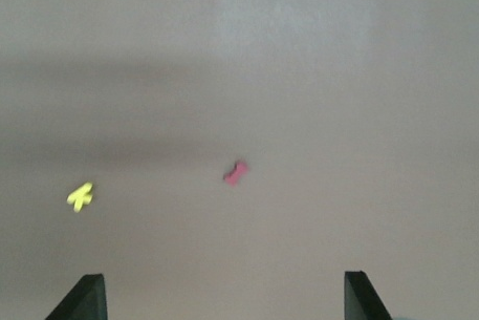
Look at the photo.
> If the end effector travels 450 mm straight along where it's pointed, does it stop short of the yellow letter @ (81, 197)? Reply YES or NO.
NO
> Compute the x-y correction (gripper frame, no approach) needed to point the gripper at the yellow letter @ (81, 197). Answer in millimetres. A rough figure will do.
left 210 mm, then down 70 mm
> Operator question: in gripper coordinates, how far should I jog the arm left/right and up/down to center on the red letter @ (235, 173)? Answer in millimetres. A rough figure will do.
left 9 mm, then down 39 mm
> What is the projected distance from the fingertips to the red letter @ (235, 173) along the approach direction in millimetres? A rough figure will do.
368 mm
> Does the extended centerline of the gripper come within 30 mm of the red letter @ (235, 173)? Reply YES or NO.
NO
